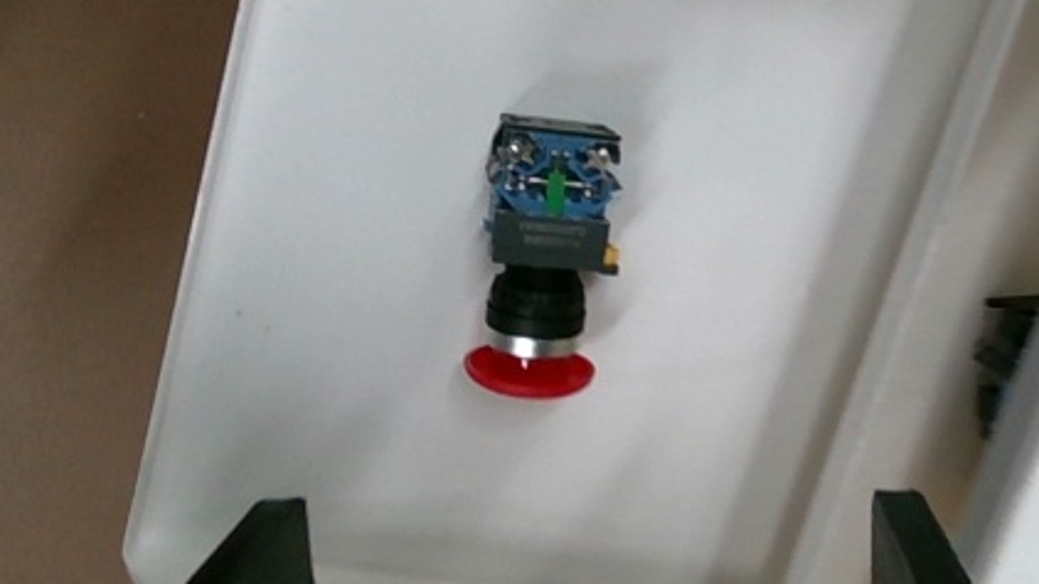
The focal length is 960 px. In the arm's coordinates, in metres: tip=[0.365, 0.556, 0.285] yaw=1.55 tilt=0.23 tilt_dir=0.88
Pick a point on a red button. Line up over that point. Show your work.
Red button: pixel (547, 259)
Spot straight below the gripper: (539, 271)
Error right in the picture ≈ 0.003 m
Error up in the picture ≈ 0.003 m
Picture right, in the arm's axes = (cos(yaw), sin(yaw)) = (cos(1.55), sin(1.55)) = (0.021, 1.000)
Picture up, in the arm's axes = (-sin(yaw), cos(yaw)) = (-1.000, 0.021)
Move = error right × picture right + error up × picture up = 0.003 × (0.021, 1.000) + 0.003 × (-1.000, 0.021) = (-0.003, 0.003) m
Target = tip + move = (0.365, 0.556) + (-0.003, 0.003) = (0.362, 0.559) m
Length of the move = √((-0.003)² + 0.003²) = 0.004 m
Lined up already (within 0.02 m)? 0.004 < 0.02, so yes
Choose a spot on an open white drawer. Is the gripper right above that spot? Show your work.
Open white drawer: pixel (333, 87)
Spot straight below the gripper: (539, 271)
Error right in the picture ≈ -0.054 m
Error up in the picture ≈ 0.053 m
Picture right, in the arm's axes = (cos(yaw), sin(yaw)) = (cos(1.55), sin(1.55)) = (0.021, 1.000)
Picture up, in the arm's axes = (-sin(yaw), cos(yaw)) = (-1.000, 0.021)
Move = error right × picture right + error up × picture up = -0.054 × (0.021, 1.000) + 0.053 × (-1.000, 0.021) = (-0.054, -0.053) m
Target = tip + move = (0.365, 0.556) + (-0.054, -0.053) = (0.311, 0.503) m
Length of the move = √((-0.054)² + (-0.053)²) = 0.076 m
Lined up (within 0.02 m)? 0.076 ≥ 0.02, so no
